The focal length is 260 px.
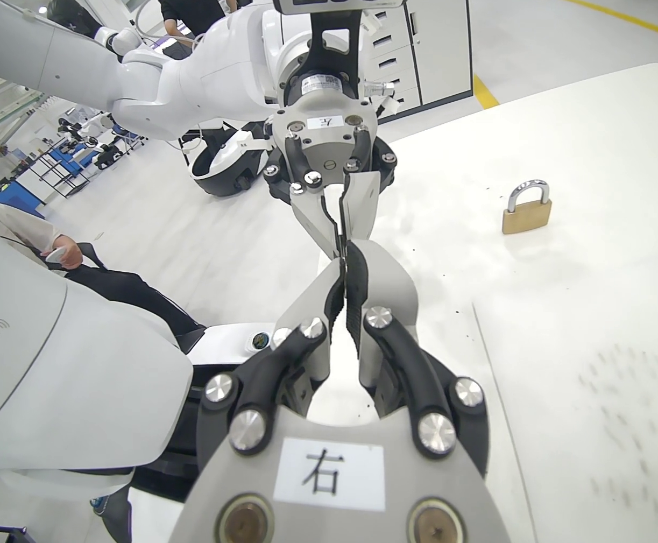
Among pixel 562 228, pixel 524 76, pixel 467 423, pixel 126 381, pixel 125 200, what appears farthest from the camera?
pixel 125 200

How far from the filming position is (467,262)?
0.275 meters

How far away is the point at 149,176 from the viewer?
3998mm

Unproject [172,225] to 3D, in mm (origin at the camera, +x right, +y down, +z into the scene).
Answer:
(-1708, -513, 2776)

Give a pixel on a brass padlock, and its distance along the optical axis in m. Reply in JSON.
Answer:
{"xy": [526, 212], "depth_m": 0.248}

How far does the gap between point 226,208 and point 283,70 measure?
8.239 ft

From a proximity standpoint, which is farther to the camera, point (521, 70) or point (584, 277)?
point (521, 70)

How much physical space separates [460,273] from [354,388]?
0.533 feet

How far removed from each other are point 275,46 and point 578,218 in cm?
34.7

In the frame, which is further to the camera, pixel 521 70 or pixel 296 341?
pixel 521 70

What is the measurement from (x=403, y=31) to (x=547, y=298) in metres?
2.122

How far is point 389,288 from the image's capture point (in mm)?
95

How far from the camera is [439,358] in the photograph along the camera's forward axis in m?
0.235

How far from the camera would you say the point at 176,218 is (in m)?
2.820

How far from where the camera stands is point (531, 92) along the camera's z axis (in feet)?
5.335

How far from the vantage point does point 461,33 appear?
152.0cm

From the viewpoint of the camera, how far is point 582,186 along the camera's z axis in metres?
0.262

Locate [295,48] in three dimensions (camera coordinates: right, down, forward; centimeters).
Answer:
(-2.7, -18.5, 19.6)
